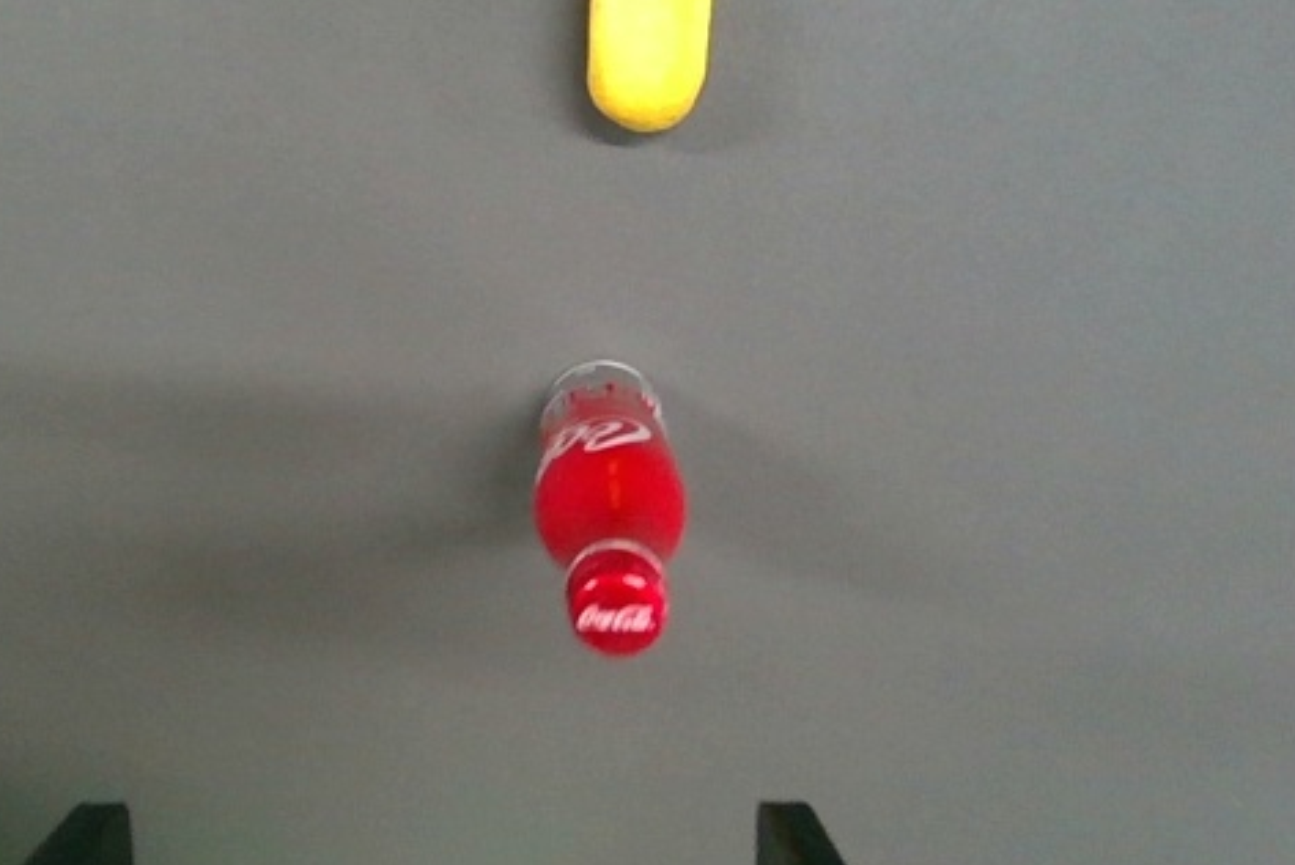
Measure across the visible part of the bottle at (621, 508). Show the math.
Physical size ≈ 4.7 cm
Edges: (536, 508), (684, 508)
Size in pixels = 684 − 536 = 148 px
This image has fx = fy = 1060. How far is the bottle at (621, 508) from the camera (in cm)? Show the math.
Depth = focal length × physical size ÷ size in pixels = 1060 × 4.7 ÷ 148 = 33.7 cm
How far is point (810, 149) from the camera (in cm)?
42.6
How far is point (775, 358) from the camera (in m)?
0.454
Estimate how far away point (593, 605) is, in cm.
28.8
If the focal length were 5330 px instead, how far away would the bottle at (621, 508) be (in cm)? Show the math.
Depth = focal length × physical size ÷ size in pixels = 5330 × 4.7 ÷ 148 = 169.3 cm
